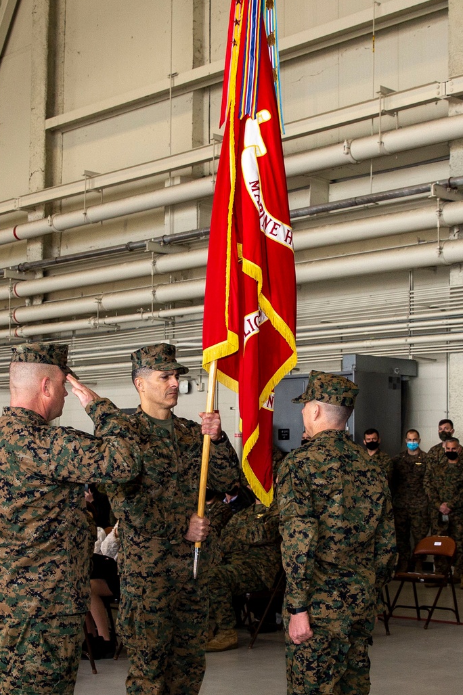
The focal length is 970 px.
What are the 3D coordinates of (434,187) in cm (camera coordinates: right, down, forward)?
(204, -161, 983)

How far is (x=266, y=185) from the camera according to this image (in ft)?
13.5

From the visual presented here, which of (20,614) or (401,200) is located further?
(401,200)

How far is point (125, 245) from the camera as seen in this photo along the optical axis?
1308 cm

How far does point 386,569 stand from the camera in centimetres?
353

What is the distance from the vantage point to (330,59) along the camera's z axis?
11.9 meters

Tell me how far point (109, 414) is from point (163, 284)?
9.78 m

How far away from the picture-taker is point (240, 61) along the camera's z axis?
4278 mm

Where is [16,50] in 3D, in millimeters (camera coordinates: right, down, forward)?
(-3533, -4882, 16001)

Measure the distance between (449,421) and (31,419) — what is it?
24.3 ft

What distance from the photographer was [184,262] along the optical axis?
40.2 feet

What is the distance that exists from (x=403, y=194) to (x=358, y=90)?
6.47 feet

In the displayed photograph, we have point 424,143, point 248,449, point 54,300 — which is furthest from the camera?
point 54,300

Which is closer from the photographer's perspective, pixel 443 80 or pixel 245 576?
pixel 245 576

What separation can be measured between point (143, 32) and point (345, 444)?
38.2 feet

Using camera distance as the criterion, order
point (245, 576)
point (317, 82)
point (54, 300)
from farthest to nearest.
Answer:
1. point (54, 300)
2. point (317, 82)
3. point (245, 576)

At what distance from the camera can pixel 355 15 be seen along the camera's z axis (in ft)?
36.7

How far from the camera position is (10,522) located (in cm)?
316

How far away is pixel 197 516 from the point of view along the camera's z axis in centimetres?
367

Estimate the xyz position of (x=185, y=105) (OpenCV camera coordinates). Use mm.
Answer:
(-624, -3295, 13311)

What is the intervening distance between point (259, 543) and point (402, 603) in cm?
248

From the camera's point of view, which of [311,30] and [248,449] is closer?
[248,449]

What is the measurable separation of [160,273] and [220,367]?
8781 millimetres
